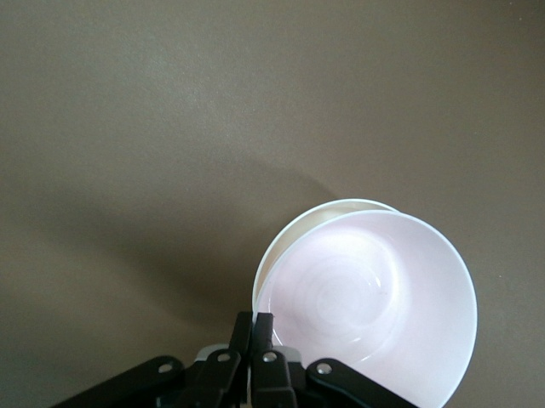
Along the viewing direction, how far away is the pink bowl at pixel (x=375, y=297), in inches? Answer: Depth: 8 inches.
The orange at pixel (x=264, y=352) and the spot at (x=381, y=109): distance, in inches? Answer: I can't spot any orange.
